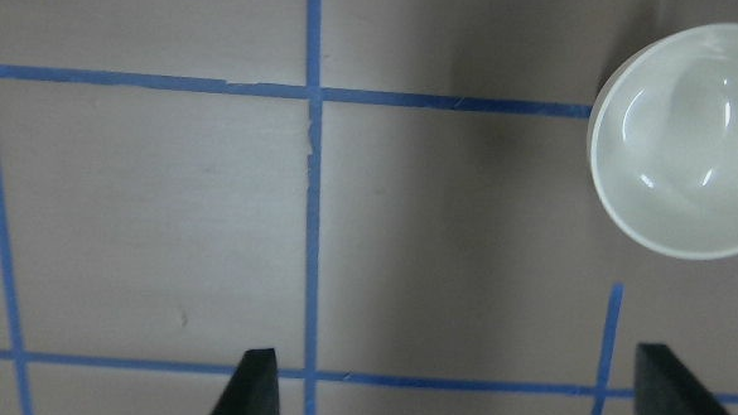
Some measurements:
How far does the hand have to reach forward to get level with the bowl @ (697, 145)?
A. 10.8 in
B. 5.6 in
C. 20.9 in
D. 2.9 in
A. 10.8 in
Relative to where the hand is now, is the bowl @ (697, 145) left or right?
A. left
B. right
B. right
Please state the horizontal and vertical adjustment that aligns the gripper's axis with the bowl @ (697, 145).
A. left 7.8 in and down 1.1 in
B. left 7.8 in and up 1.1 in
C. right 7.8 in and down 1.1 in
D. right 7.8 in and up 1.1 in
D. right 7.8 in and up 1.1 in
